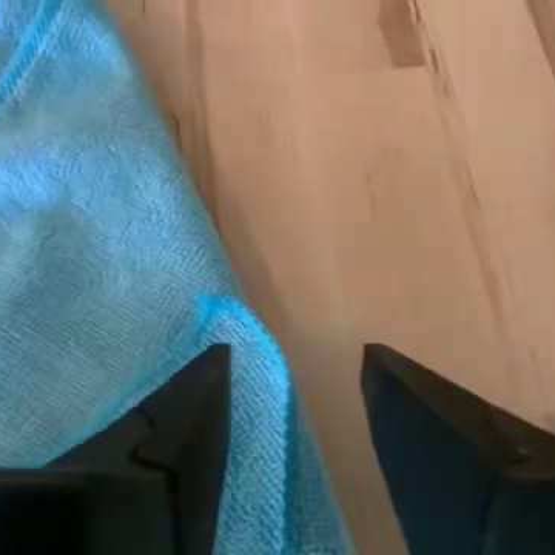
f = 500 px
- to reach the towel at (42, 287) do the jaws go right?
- No
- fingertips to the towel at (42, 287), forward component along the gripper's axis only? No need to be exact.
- 5 cm
